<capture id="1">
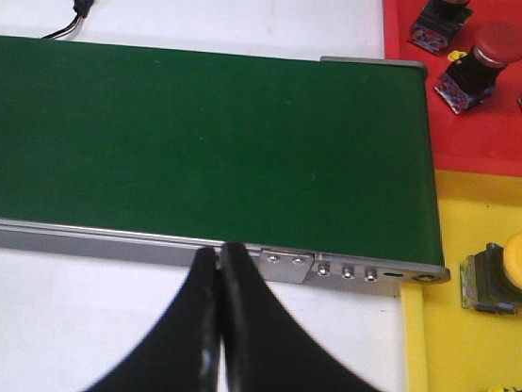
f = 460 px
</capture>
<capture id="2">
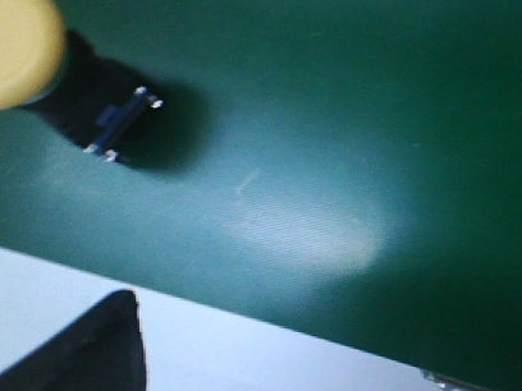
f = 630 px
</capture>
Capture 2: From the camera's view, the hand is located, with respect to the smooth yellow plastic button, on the right.
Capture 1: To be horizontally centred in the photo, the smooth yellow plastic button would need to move left.
